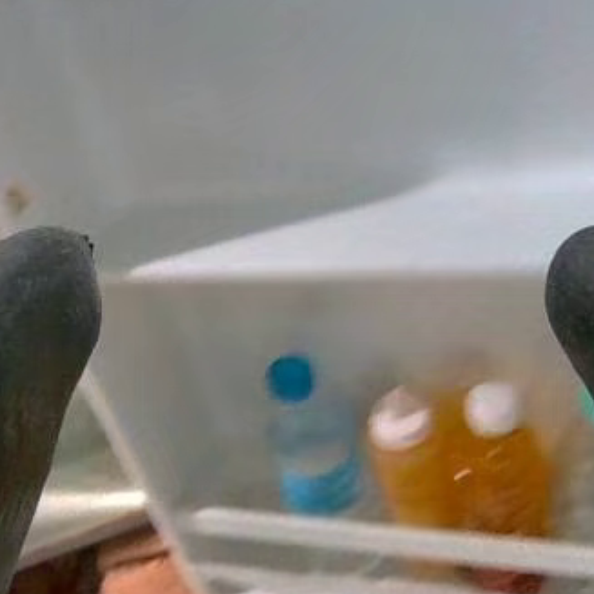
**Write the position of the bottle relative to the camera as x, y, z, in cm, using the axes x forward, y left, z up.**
50.1, -2.0, -13.9

